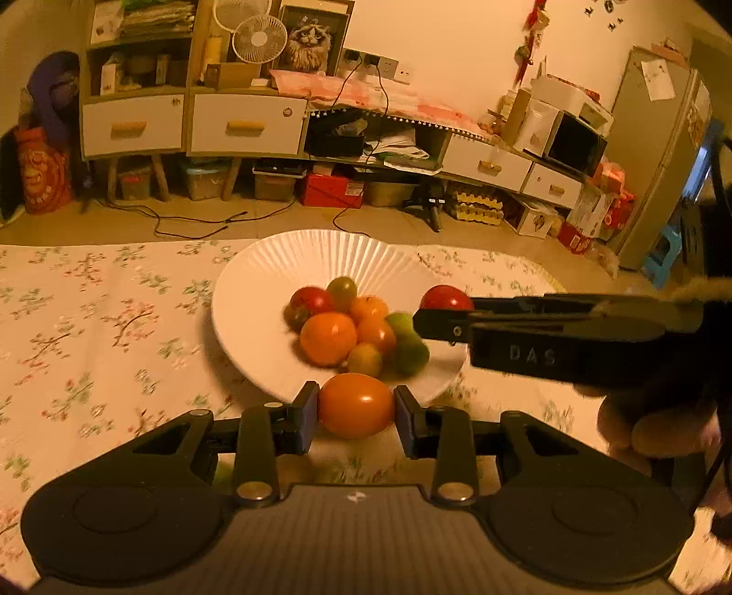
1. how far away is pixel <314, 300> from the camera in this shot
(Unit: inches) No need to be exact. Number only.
11
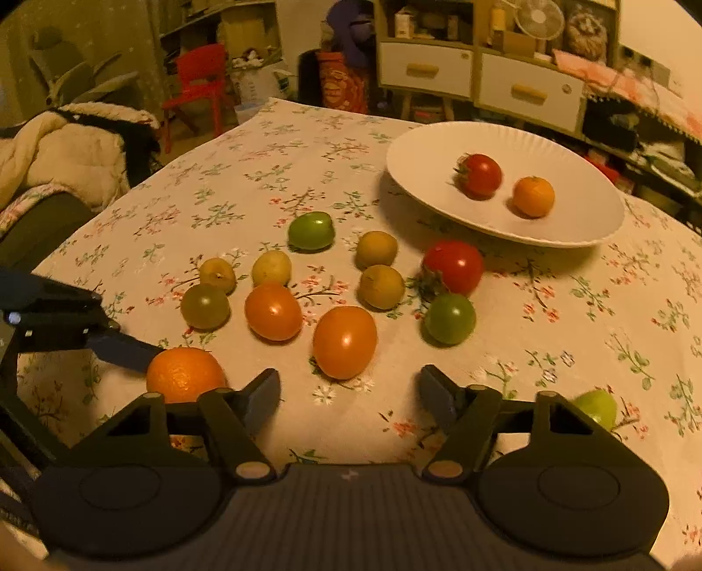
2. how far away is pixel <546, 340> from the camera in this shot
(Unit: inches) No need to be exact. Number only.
7
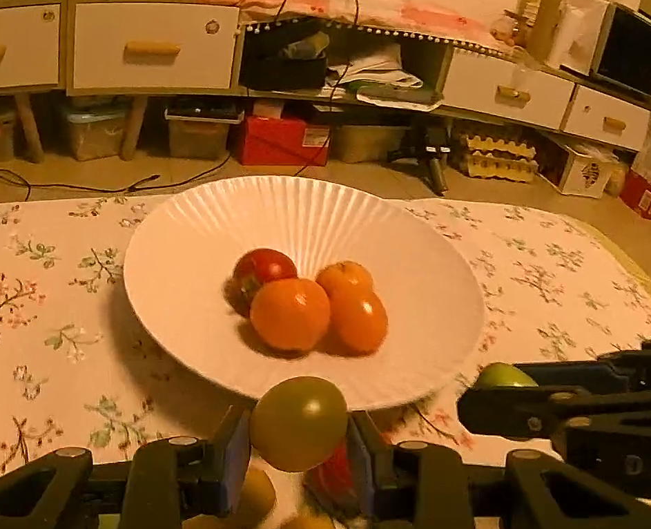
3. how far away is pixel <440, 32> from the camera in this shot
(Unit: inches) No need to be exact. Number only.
47
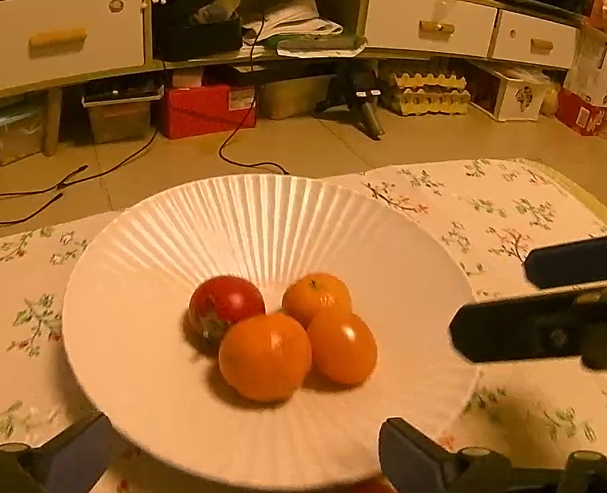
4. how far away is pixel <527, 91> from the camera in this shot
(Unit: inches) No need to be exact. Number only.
62
